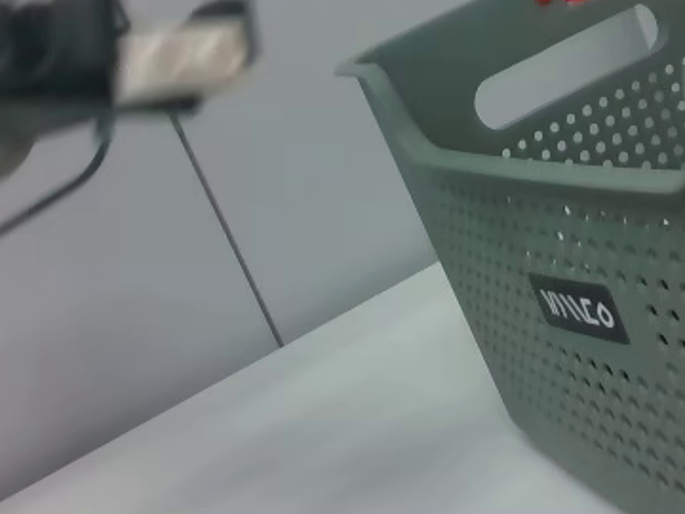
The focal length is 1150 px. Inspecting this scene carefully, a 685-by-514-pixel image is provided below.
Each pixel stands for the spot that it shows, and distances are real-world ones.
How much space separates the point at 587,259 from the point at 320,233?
1.584 feet

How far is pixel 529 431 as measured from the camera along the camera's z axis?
516 mm

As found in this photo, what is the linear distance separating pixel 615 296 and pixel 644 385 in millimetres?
37

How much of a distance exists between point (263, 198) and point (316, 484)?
277 millimetres

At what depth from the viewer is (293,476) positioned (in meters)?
0.615

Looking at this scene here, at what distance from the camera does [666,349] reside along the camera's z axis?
348 mm

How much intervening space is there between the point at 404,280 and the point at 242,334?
0.403 ft

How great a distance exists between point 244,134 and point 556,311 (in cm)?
43.5

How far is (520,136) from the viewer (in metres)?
0.568

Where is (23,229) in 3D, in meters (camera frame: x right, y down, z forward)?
(-0.207, -0.018, 0.769)

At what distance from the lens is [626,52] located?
888mm

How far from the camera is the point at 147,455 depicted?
73.5 cm

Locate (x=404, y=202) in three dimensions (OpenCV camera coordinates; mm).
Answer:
(46, -40, 854)

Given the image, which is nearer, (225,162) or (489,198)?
(489,198)

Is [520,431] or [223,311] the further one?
[223,311]

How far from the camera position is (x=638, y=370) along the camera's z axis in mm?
372

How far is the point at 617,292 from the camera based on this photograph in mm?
357

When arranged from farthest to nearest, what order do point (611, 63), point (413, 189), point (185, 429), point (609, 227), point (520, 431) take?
point (611, 63) > point (185, 429) > point (520, 431) > point (413, 189) > point (609, 227)

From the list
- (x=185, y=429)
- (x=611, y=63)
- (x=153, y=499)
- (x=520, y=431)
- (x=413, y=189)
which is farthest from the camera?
(x=611, y=63)

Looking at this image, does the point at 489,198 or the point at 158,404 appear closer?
the point at 489,198

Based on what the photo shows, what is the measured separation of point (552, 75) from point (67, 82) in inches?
21.64

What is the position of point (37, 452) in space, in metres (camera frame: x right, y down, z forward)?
(-0.205, 0.131, 0.798)

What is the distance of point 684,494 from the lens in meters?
0.386
